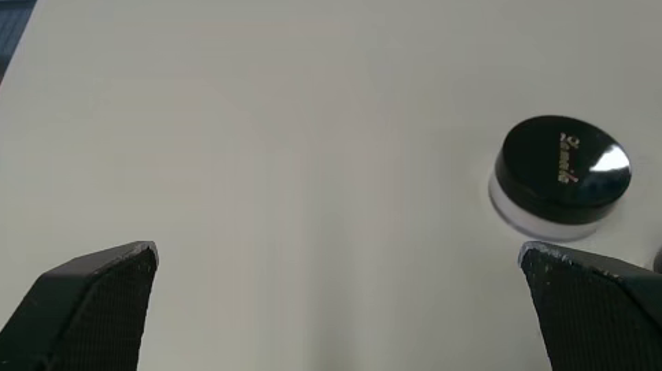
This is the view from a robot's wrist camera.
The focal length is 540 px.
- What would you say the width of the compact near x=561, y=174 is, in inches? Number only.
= 1.9
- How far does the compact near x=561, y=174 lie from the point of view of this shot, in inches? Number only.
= 8.8
